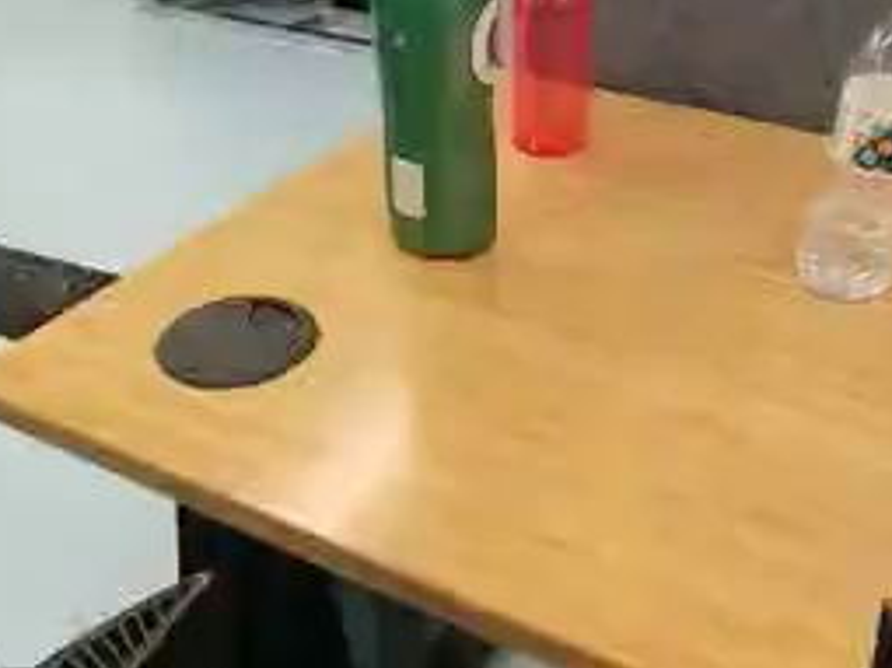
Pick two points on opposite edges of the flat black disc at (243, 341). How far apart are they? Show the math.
True size ≈ 9.4 cm
Opposite edges: (154, 356), (316, 329)
Size in the image = √((316 − 154)² + (356 − 329)²) = 164 px
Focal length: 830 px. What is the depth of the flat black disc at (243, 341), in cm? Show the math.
Distance from the camera = focal length × true size / size in the image = 830 × 9.4 / 164 = 47.6 cm
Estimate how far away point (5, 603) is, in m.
1.190
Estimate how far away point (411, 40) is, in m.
0.477
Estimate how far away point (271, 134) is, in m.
2.404
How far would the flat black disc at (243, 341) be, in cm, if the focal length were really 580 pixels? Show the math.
Distance from the camera = focal length × true size / size in the image = 580 × 9.4 / 164 = 33.2 cm
